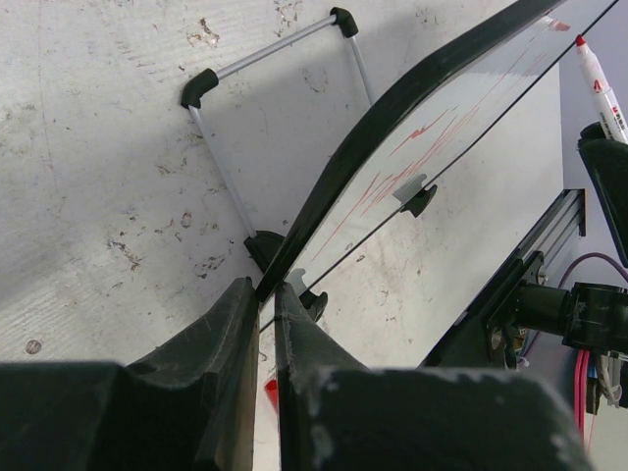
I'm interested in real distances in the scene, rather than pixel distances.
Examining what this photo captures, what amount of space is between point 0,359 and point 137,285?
0.229 ft

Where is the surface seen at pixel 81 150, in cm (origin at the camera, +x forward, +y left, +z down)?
(19.4, 11.1, -4.1)

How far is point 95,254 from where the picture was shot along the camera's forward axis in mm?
204

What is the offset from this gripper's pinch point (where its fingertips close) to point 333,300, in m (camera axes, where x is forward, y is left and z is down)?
(0.190, -0.032, 0.033)

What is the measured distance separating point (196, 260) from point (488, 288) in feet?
1.39

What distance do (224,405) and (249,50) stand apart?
23.5 centimetres

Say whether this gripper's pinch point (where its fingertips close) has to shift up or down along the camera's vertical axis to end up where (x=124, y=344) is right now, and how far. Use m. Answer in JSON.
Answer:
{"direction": "down", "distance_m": 0.040}

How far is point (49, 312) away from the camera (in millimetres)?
190

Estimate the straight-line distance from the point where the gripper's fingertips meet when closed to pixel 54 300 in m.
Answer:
0.12

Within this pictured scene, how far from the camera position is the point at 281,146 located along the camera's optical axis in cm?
28.4

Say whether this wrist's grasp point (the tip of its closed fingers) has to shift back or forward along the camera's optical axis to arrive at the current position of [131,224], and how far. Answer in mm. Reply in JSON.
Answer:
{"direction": "forward", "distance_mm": 67}

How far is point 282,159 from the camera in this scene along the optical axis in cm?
28.5

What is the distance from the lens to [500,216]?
558mm

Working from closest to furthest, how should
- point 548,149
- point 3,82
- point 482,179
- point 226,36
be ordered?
1. point 3,82
2. point 226,36
3. point 482,179
4. point 548,149

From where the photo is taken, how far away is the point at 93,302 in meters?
0.20

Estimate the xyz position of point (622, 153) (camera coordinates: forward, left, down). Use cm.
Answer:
(24.4, -16.7, -4.5)

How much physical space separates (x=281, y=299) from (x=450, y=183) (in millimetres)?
377

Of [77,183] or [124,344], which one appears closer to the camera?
[77,183]

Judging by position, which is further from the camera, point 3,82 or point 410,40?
point 410,40

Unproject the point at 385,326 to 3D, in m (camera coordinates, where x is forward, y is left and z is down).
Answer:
(0.396, -0.065, 0.084)

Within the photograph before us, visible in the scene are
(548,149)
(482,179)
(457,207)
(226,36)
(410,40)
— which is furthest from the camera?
(548,149)

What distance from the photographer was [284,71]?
27.9 cm

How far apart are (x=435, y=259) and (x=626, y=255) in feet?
0.63

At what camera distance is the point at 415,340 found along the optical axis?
0.44 metres

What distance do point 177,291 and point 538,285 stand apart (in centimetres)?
52.9

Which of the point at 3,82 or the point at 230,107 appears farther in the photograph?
the point at 230,107

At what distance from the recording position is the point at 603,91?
236 millimetres
